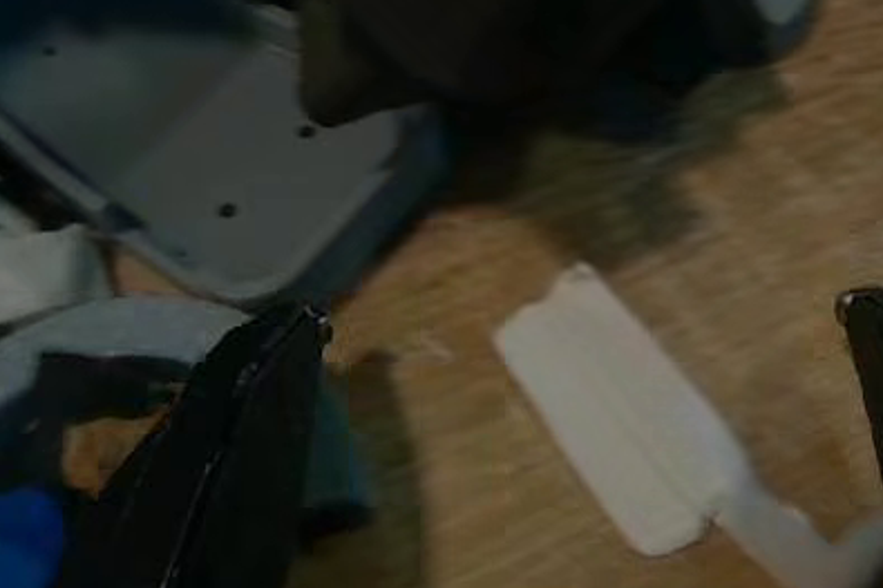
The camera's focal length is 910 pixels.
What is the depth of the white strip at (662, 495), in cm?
12.4
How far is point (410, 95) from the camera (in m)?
0.13
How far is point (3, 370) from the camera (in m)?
0.12
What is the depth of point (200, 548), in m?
0.07
